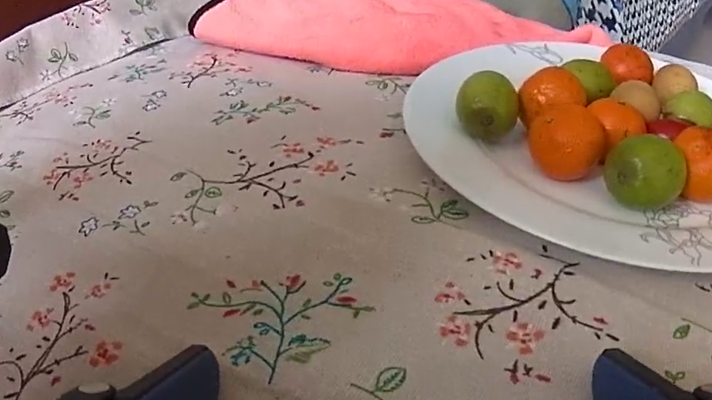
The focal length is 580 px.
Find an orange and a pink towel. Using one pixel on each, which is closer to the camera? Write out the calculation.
Orange: at (565, 136), depth ≈ 22.0 cm
Pink towel: at (299, 15), depth ≈ 36.1 cm
Compare the depths: 22.0 < 36.1
Closer to the camera: orange
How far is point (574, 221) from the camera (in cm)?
20.1
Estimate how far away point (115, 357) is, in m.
0.159
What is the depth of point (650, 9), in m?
0.756
